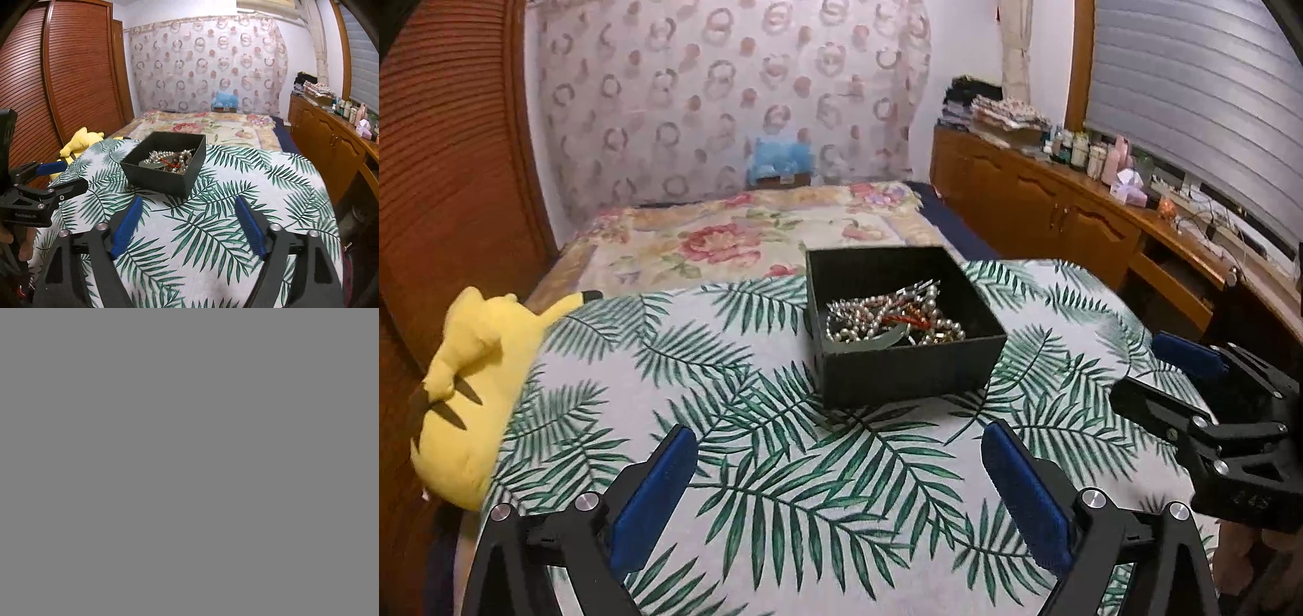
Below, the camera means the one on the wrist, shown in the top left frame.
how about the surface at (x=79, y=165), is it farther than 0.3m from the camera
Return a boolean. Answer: True
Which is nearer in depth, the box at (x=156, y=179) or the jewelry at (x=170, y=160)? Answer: The box is closer.
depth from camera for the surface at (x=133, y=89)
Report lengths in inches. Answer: Somewhere near 83.7in.
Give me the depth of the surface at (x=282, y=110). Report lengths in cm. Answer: Roughly 174.5cm.
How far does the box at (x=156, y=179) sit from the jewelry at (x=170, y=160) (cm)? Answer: About 6.4cm apart.
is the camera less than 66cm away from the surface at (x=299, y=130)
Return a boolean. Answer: False
